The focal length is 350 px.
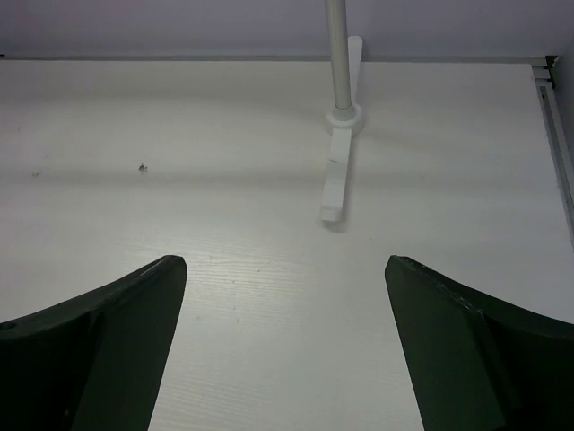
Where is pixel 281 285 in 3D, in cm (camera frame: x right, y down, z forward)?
(-0.3, 9.3, 45.7)

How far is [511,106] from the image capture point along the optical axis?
0.545m

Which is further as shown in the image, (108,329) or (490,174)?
(490,174)

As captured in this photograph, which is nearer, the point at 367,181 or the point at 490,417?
the point at 490,417

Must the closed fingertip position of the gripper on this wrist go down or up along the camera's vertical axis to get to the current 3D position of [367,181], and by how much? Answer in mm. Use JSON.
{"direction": "up", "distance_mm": 68}

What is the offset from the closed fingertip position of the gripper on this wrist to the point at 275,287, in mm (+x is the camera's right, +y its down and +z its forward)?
(-10, 74, 307)

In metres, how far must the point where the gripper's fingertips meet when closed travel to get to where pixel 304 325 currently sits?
0.304

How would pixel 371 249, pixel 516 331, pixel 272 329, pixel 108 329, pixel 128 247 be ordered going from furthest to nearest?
pixel 128 247 → pixel 371 249 → pixel 272 329 → pixel 108 329 → pixel 516 331

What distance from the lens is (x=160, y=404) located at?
1.335 feet

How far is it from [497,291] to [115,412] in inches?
17.54

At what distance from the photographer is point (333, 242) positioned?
1.561 feet

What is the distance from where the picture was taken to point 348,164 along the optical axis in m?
0.531

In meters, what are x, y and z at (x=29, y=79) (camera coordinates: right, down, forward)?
(-0.534, -0.282, 0.732)

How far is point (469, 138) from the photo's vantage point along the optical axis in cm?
52.7

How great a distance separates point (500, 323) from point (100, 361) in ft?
0.300

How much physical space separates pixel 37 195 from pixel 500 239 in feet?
2.307

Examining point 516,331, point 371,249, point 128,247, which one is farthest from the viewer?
point 128,247

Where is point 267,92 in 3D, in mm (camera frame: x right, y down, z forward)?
(-29, -216, 626)

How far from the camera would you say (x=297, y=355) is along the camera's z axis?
41.5 centimetres

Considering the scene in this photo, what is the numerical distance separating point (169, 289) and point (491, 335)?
10.6cm

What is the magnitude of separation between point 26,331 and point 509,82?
694 millimetres

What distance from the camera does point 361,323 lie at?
422 mm

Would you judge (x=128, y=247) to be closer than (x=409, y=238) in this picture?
No

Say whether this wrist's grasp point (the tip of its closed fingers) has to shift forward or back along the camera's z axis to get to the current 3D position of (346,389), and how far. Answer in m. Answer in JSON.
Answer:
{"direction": "forward", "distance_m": 0.241}

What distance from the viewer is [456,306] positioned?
88mm

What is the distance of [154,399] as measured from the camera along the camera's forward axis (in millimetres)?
120

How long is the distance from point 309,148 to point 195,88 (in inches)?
10.32
